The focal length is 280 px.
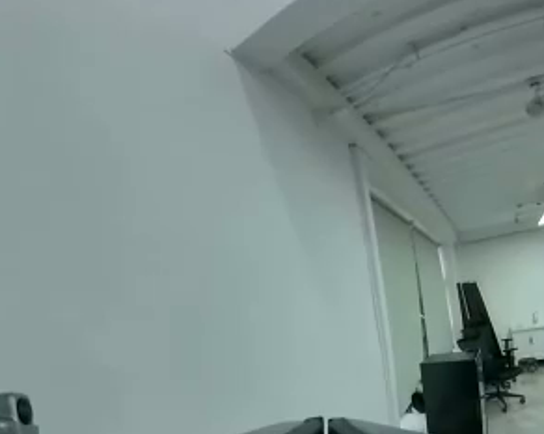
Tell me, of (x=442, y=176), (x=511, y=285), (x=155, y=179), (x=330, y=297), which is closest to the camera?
(x=155, y=179)

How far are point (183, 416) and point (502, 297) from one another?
17.193 feet

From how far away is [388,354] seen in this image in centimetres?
153.1

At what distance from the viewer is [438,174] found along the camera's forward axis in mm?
2810

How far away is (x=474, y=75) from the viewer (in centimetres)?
155.3

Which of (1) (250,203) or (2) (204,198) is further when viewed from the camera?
(1) (250,203)

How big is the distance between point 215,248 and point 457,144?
2452 mm

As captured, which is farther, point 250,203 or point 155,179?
point 250,203

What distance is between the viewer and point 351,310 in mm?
1411

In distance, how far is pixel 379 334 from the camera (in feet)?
5.150

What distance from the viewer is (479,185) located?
2957 millimetres

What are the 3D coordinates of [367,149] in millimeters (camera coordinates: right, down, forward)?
(742, -555, 2171)

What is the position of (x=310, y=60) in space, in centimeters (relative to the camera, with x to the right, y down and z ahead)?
(19.8, -94.8, 164.2)

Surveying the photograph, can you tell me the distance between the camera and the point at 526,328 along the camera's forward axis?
3.271 meters

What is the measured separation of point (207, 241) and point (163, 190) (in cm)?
20.5

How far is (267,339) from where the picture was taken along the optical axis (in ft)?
3.088

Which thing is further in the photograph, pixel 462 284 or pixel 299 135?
pixel 462 284

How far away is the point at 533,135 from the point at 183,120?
2887 mm

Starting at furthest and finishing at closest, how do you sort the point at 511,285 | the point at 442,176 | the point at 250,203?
the point at 511,285 → the point at 442,176 → the point at 250,203

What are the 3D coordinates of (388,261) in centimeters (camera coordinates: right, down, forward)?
(112.4, 41.1, 253.8)

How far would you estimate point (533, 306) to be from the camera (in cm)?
329.2

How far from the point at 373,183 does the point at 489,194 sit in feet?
6.643

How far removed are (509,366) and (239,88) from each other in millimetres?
4810
